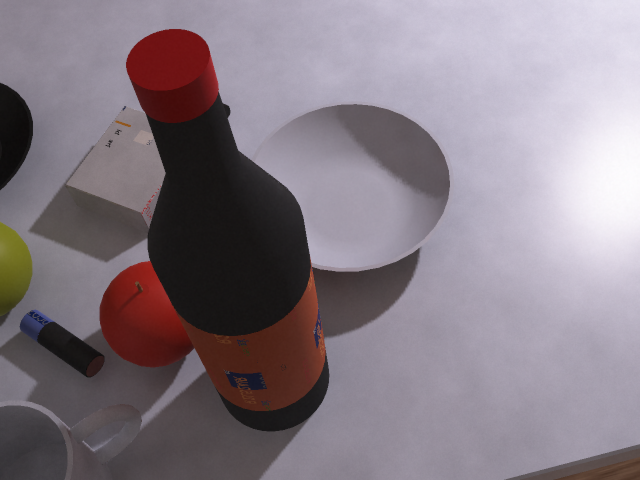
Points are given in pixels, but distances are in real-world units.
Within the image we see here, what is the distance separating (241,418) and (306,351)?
0.094 metres

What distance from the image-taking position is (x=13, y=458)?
0.505m

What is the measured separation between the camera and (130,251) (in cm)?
59.2

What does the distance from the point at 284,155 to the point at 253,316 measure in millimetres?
257

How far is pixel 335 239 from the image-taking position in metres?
0.579

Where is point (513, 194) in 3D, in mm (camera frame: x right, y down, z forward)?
(148, -35, 594)

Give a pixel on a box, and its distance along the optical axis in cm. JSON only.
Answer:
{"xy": [121, 173], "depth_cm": 59.5}

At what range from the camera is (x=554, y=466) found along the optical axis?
1.591 ft

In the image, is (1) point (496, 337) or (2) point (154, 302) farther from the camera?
(1) point (496, 337)

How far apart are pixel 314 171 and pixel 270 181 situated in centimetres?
26.2

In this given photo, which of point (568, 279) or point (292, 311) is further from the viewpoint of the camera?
point (568, 279)

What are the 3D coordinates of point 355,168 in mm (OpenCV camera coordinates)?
(28, -56, 613)

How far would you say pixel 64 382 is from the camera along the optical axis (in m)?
0.539

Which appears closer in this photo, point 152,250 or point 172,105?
point 172,105

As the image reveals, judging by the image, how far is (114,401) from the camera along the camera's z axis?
0.529 m

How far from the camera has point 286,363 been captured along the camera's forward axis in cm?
42.8

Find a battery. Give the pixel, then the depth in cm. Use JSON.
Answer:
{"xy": [62, 343], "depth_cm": 53.5}

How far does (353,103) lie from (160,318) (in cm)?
23.2

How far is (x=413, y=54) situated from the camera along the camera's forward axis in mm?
678
